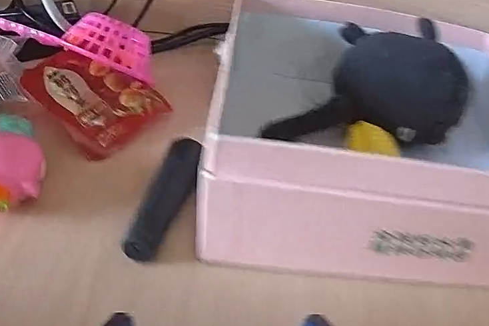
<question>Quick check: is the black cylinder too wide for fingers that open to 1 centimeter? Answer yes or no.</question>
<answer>Yes.</answer>
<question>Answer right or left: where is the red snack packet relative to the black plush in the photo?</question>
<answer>Left.</answer>
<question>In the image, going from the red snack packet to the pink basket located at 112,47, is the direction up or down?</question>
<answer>Up.</answer>
